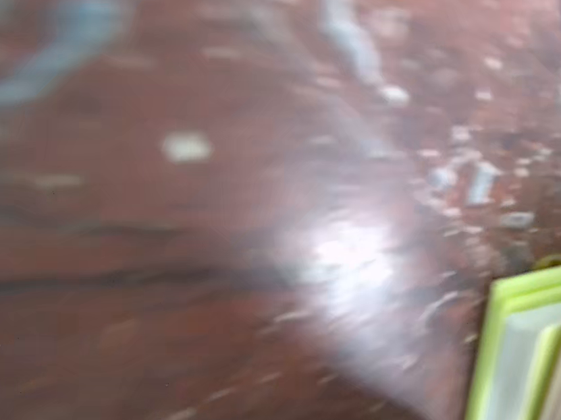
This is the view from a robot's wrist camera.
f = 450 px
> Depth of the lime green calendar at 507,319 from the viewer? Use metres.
0.07
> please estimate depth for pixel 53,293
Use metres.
0.06
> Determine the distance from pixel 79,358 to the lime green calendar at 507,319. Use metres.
0.06
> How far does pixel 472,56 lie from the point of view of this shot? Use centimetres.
6
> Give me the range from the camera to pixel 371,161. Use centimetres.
6
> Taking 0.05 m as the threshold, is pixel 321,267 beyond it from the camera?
Yes
